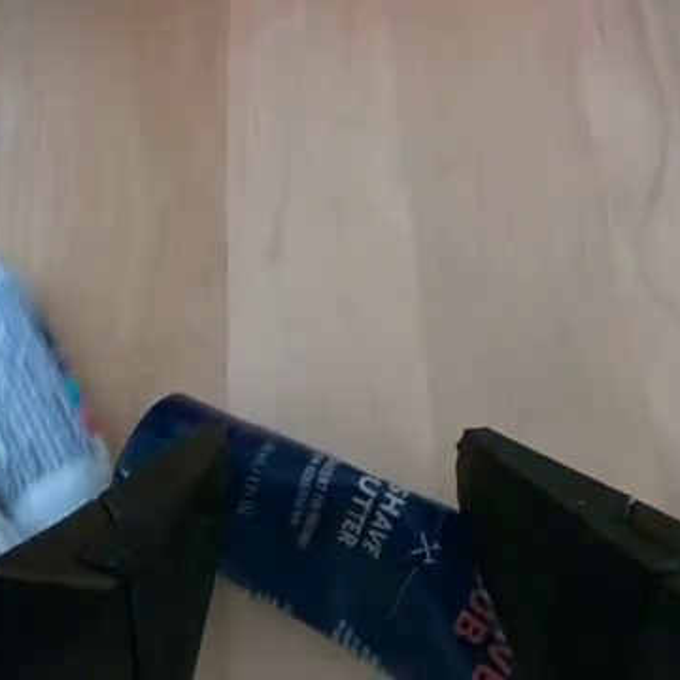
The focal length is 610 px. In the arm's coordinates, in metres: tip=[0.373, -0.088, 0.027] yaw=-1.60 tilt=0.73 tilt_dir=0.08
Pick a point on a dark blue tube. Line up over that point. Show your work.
Dark blue tube: at (348, 550)
Spot straight below the gripper: (339, 449)
Gap right in the picture: about 0.000 m
Gap up in the picture: about -0.017 m
Picture right, in the arm's axes = (cos(yaw), sin(yaw)) = (cos(-1.60), sin(-1.60)) = (-0.029, -1.000)
Picture up, in the arm's axes = (-sin(yaw), cos(yaw)) = (1.000, -0.029)
Move = gap right * picture right + gap up * picture up = 0.000 * (-0.029, -1.000) + (-0.017) * (1.000, -0.029) = (-0.017, 0.000) m
Target = tip + move = (0.373, -0.088) + (-0.017, 0.000) = (0.356, -0.088) m
Length of the move = sqrt((-0.017)^2 + 0.000^2) = 0.017 m
Lined up before the move (within 0.02 m)? 0.017 < 0.02, so yes
